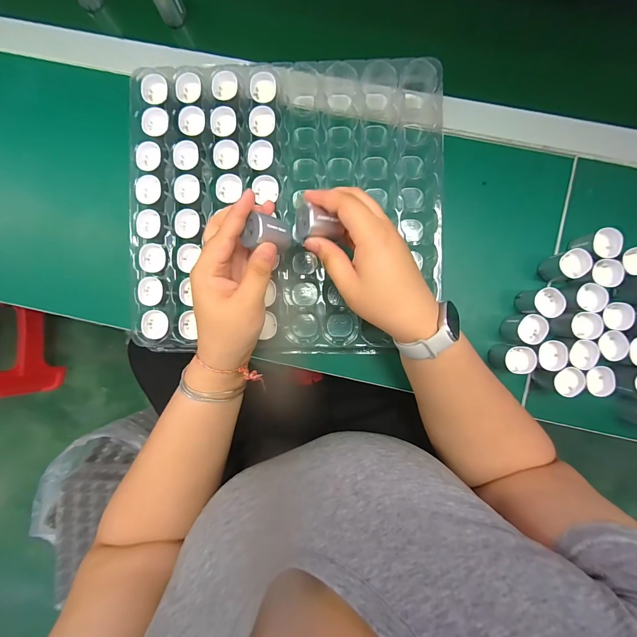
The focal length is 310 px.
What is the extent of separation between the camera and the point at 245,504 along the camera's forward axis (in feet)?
0.811

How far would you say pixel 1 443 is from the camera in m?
1.161

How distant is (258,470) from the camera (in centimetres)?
28.2

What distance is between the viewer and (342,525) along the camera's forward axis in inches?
8.29

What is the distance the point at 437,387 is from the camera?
0.281 meters

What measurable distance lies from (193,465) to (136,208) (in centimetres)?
27.1

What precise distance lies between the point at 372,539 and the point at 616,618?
117 millimetres

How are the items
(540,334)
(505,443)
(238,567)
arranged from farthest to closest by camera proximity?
(540,334) > (505,443) > (238,567)

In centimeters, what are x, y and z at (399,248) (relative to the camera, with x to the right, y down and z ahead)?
(6.3, -5.4, 23.9)

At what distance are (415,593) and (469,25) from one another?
4.816 feet

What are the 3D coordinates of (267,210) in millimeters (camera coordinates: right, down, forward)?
(-45, -96, 272)

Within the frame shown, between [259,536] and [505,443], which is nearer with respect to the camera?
[259,536]

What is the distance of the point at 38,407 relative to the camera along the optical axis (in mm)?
1113

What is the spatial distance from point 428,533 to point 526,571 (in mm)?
51

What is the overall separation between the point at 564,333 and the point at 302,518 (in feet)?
1.015

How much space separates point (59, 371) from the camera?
1099 millimetres

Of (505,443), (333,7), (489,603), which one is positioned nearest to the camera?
(489,603)

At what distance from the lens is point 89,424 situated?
45.07 inches

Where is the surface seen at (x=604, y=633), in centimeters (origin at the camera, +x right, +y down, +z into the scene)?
(12.7, 13.9, 13.5)

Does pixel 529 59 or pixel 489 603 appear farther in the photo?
pixel 529 59

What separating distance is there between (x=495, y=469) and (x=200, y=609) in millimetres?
265

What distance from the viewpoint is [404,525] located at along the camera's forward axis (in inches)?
7.95

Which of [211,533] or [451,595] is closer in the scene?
[451,595]
